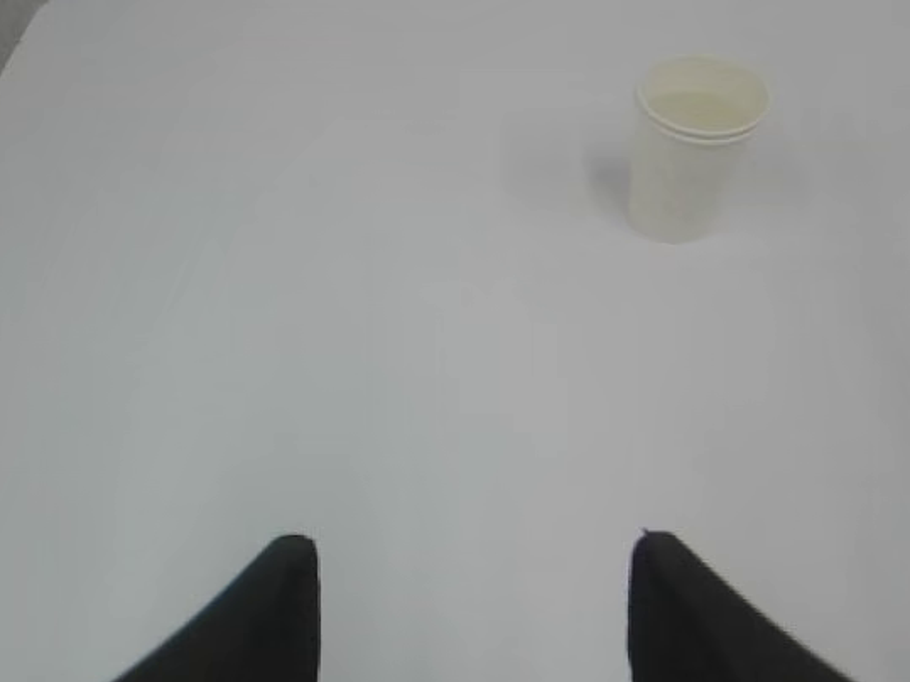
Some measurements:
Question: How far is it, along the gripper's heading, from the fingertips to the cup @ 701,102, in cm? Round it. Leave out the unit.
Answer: 40

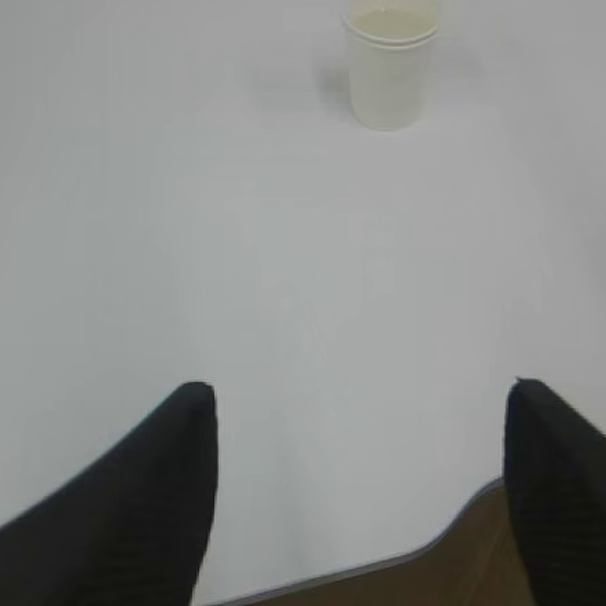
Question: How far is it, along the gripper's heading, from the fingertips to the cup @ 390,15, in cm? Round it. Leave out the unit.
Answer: 42

